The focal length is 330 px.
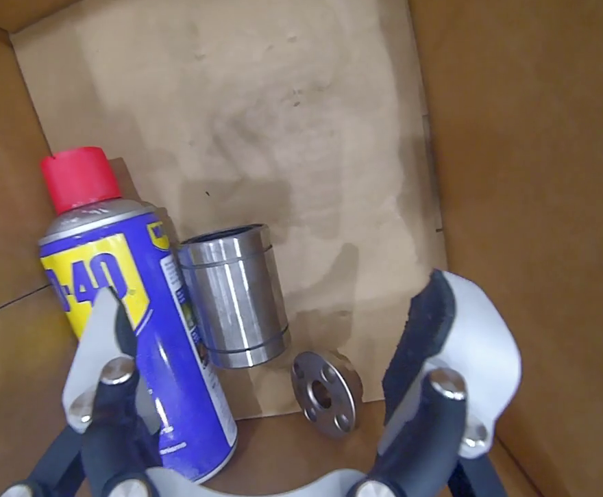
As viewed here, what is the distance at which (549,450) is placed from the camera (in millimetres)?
131

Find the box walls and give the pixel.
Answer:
(558, 205)

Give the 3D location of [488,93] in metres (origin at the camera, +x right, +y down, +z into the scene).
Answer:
(0.067, -0.056, 0.128)

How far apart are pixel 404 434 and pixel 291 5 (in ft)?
0.638

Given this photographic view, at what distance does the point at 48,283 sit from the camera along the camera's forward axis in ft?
0.526

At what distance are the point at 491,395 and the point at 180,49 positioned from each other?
0.205 metres

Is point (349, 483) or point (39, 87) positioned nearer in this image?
point (349, 483)

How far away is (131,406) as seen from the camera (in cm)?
7.4

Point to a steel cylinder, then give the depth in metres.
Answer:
(233,295), 0.158 metres

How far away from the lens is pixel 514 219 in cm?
13.1

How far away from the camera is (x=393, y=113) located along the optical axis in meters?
0.187

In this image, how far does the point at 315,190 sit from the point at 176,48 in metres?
0.107

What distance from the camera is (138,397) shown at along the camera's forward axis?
3.07 inches

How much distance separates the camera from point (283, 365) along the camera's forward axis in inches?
8.66

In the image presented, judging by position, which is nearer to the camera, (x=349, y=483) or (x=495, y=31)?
(x=349, y=483)

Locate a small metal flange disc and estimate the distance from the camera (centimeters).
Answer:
(325,393), 20.4 centimeters

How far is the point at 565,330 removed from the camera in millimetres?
114

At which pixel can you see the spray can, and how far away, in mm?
[140, 314], 153 mm

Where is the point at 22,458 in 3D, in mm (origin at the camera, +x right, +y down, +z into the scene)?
(-119, 89, 115)

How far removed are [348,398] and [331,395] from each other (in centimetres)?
1.1
